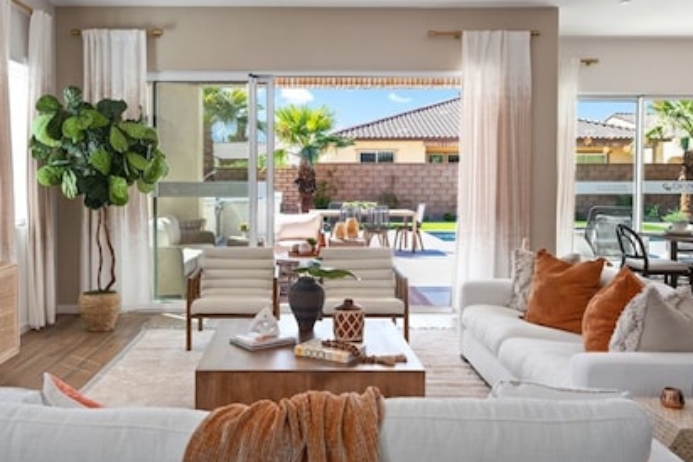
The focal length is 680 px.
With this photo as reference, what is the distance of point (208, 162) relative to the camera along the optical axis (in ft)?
20.6

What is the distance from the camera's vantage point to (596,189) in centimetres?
794

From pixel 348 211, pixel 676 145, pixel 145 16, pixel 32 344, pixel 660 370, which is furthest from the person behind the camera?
pixel 348 211

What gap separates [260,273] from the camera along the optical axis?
5.24 metres

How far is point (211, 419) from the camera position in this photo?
4.44 ft

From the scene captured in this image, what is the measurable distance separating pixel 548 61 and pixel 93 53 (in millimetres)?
4146

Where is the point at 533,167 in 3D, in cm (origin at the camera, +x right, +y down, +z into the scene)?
(171, -59, 640)

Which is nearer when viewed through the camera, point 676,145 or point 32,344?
point 32,344

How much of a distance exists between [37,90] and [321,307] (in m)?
3.43

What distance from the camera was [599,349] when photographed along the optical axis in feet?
10.8

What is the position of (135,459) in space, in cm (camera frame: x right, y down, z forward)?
(-39, 42, 128)

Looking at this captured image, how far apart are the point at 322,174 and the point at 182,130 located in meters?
6.47

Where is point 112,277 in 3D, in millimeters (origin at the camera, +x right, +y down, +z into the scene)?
(-2060, 406, 5910)

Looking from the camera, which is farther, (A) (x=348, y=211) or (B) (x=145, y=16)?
(A) (x=348, y=211)

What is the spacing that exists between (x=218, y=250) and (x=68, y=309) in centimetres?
193

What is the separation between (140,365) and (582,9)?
499cm

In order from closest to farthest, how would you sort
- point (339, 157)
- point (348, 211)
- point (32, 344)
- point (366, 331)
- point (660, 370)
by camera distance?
1. point (660, 370)
2. point (366, 331)
3. point (32, 344)
4. point (348, 211)
5. point (339, 157)

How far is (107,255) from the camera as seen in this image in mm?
6126

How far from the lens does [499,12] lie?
626cm

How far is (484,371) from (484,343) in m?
0.19

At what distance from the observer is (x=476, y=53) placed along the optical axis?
20.4ft

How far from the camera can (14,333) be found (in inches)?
166

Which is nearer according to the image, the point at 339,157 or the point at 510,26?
the point at 510,26
